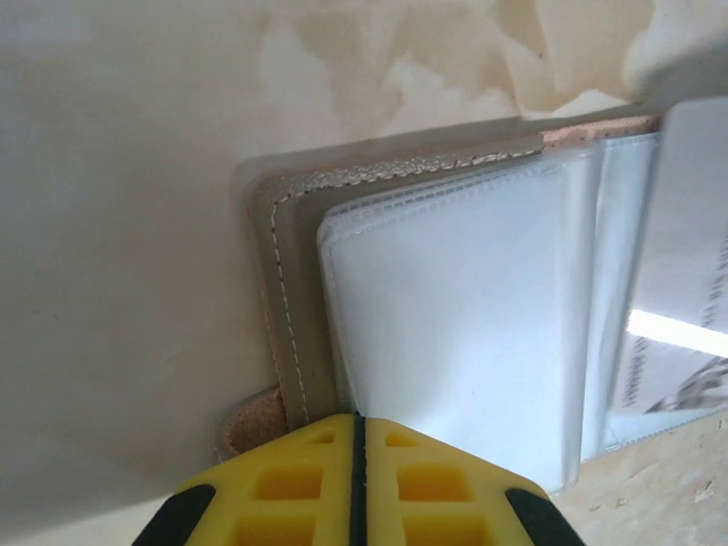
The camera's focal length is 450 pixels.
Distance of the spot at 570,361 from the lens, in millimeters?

109

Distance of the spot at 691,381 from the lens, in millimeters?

129

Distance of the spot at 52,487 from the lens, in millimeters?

78

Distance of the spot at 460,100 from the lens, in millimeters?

82

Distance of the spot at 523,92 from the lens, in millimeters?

86

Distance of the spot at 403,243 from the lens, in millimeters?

80

